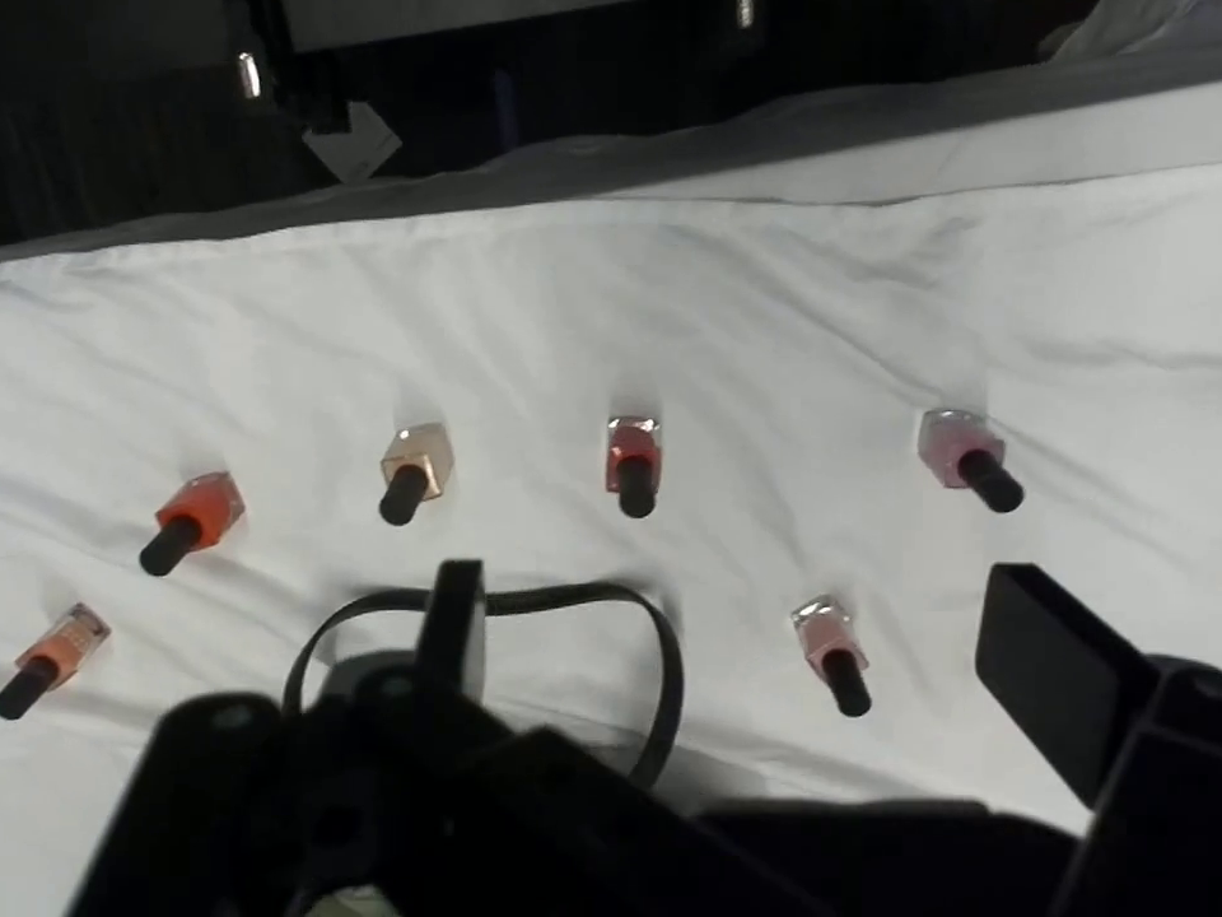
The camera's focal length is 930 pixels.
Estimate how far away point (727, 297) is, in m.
0.473
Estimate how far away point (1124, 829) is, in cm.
8.4
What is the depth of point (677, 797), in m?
0.593
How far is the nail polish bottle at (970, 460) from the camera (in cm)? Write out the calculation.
Physical size ≈ 3.6 cm
Edges: (943, 484), (998, 436)
Size in the image = √((998 − 943)² + (484 − 436)²) = 73 px
Depth = focal length × physical size / size in the image = 930 × 3.6 / 73 = 45.9 cm
